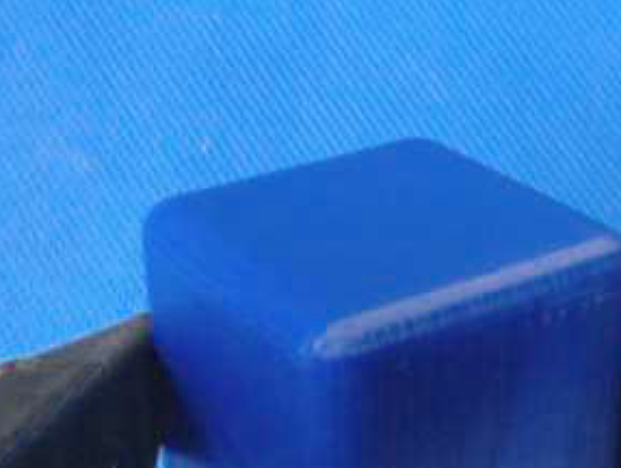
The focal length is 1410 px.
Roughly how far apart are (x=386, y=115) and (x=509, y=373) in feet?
0.356

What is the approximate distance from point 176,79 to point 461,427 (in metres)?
0.118

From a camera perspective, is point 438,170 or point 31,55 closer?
point 438,170

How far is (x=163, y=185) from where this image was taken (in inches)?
8.78

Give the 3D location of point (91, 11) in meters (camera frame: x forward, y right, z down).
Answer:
(0.232, -0.035, -0.036)

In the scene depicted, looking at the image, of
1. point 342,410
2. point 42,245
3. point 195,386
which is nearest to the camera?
point 342,410

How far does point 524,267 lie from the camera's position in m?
0.126

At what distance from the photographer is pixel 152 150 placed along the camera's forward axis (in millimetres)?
225

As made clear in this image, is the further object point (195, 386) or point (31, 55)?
point (31, 55)

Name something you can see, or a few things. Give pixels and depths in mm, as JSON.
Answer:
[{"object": "blue block", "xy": [397, 373], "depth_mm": 119}]

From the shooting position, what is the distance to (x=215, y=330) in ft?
0.432

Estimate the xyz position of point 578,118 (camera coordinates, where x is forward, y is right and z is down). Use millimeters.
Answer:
(232, 44, -19)

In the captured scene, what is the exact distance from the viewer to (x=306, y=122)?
22.7cm

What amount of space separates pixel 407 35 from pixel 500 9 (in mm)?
17

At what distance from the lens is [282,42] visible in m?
0.232

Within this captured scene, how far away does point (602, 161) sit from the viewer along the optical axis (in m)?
0.230

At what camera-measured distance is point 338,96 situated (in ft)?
0.754

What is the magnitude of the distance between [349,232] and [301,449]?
0.023m
